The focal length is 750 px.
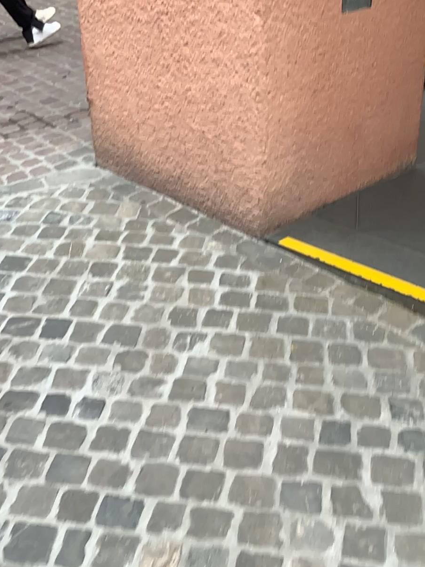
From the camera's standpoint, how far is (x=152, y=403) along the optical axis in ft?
6.59

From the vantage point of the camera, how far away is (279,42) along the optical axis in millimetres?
2368

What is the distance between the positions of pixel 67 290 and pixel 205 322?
19.1 inches

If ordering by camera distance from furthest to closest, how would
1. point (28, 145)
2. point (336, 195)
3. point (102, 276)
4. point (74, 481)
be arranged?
point (28, 145) > point (336, 195) > point (102, 276) > point (74, 481)

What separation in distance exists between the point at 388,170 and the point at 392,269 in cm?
77

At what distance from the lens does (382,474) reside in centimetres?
177

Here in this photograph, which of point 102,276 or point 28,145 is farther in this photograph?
point 28,145

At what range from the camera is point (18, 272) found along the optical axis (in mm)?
2549

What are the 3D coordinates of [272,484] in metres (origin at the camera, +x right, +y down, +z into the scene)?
(0.14, 0.46, 1.76)

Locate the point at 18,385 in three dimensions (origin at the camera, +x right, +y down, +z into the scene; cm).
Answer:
(-53, 28, 209)

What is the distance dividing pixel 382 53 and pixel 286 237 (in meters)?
0.78

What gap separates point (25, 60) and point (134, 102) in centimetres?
240

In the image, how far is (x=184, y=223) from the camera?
277cm

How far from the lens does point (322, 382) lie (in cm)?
204

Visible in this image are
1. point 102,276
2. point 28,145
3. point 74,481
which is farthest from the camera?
point 28,145

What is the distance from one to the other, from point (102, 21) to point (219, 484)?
1860 mm

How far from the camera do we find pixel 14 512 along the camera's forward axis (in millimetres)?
1745

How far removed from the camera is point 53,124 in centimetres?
373

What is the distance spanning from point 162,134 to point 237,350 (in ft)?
3.30

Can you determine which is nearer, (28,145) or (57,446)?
(57,446)

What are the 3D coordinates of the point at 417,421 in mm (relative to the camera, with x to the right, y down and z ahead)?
(516, 346, 1904)

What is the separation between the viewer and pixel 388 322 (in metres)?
2.23

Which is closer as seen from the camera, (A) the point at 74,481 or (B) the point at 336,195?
(A) the point at 74,481
